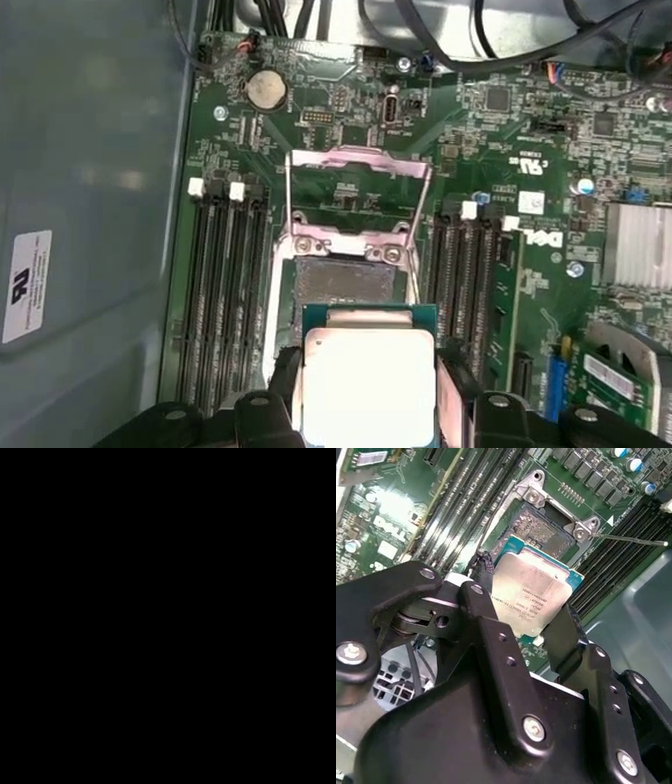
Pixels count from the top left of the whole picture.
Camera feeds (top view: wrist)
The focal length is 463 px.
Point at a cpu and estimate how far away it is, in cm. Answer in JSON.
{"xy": [368, 379], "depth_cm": 14.9}
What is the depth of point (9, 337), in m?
0.127
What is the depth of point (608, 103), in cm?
24.7
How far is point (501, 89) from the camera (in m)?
0.247
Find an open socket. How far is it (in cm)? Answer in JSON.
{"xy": [342, 279], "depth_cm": 23.9}
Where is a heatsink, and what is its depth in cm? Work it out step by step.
Location: (658, 245)
Edge pixels: (650, 287), (656, 206)
Size in pixels = sqrt((656 - 650)^2 + (287 - 206)^2) = 81 px
Physical size ≈ 4.2 cm
Distance from the camera = focal length * physical size / size in pixels = 463 * 4.2 / 81 = 24.0 cm
